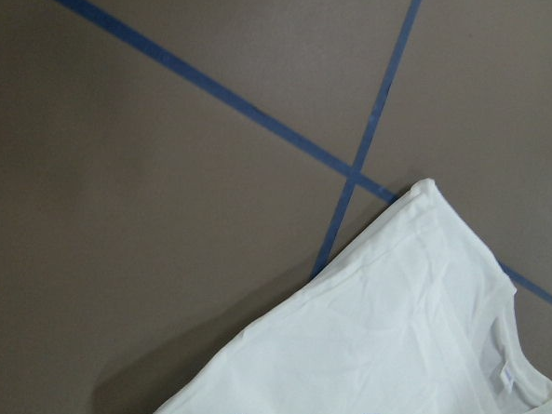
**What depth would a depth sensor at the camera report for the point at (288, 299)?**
30.6 centimetres, roughly.

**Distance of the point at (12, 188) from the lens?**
The depth is 22.3 centimetres.

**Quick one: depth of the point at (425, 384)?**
The camera is 37.3 centimetres from the point at (425, 384).

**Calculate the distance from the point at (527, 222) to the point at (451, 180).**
Around 12.3 centimetres.

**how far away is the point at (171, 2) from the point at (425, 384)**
That's roughly 35.4 centimetres.

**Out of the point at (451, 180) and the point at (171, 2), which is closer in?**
the point at (171, 2)

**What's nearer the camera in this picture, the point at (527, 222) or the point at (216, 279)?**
The point at (216, 279) is nearer.

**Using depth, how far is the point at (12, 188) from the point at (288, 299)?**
18.3 centimetres

